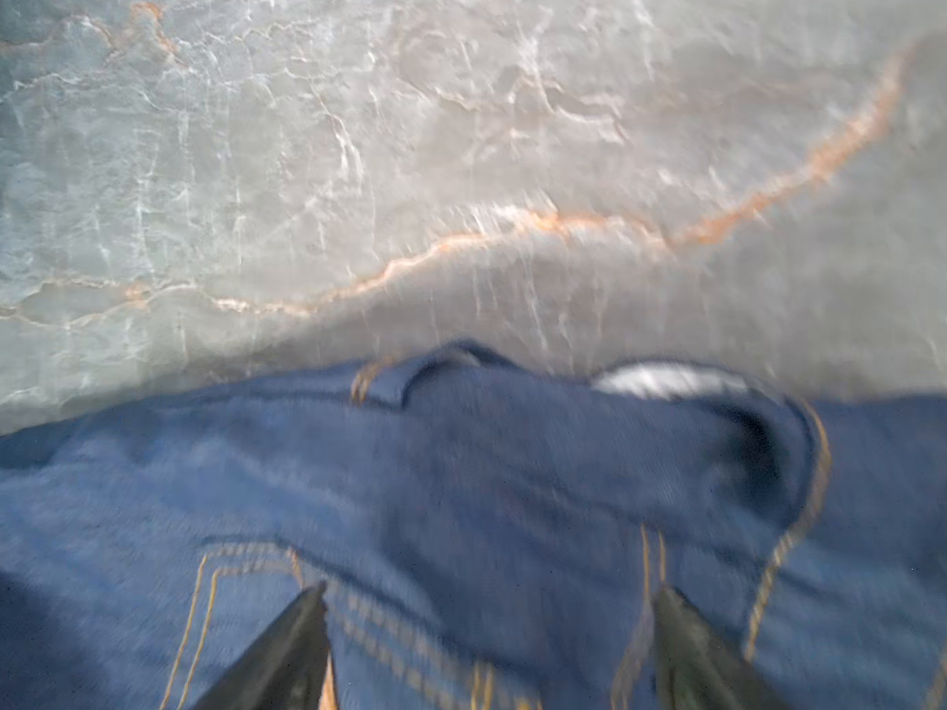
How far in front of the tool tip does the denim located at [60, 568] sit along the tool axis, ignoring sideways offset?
5.9 centimeters
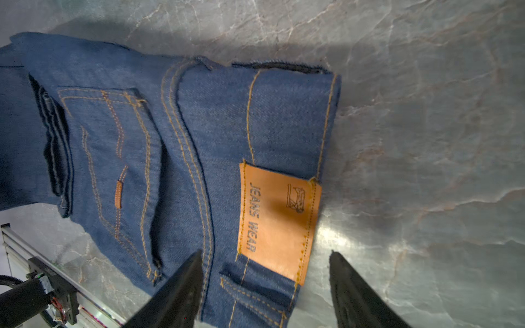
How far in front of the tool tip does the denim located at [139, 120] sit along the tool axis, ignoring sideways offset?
7.6 centimeters
